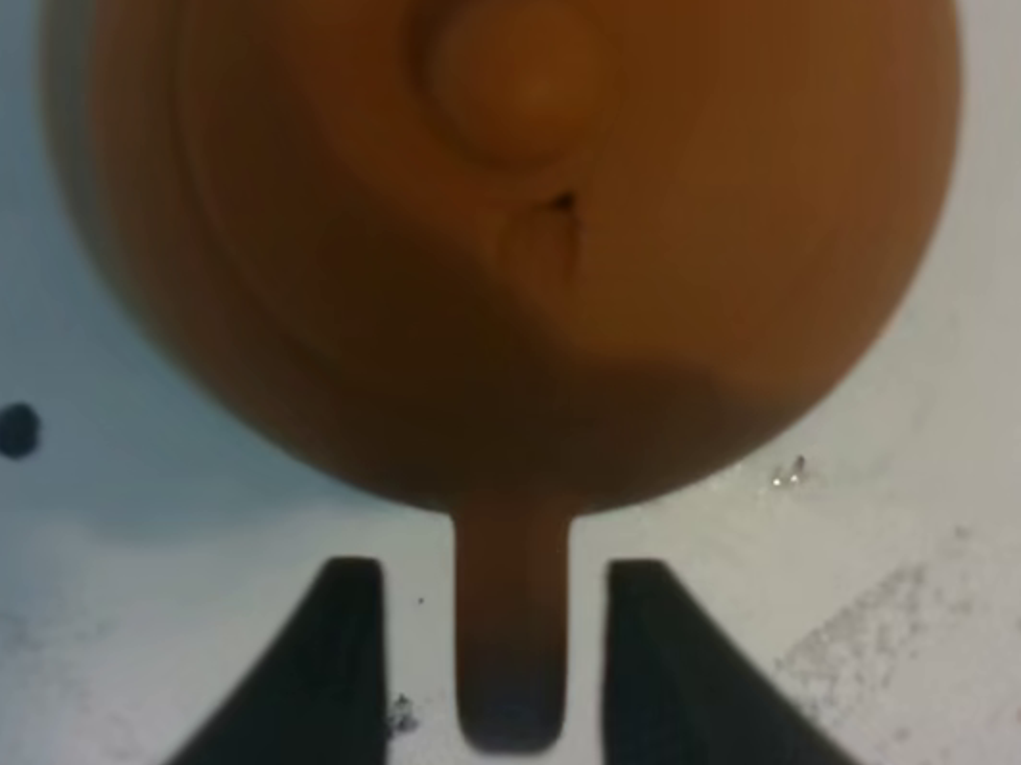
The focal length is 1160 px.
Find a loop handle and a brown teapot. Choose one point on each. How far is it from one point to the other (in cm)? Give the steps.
Loop handle: pixel (517, 633), depth ≈ 10.6 cm
Brown teapot: pixel (503, 135), depth ≈ 8.8 cm
Difference in the image plane ≈ 4.3 cm
Depth difference = 10.6 - 8.8 = 1.8 cm
Total distance = √(difference in the image plane² + depth difference²) = √(4.3² + 1.8²) = 4.7 cm
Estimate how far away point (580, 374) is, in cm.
9.8
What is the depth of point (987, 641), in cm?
17.6
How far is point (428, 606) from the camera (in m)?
0.17
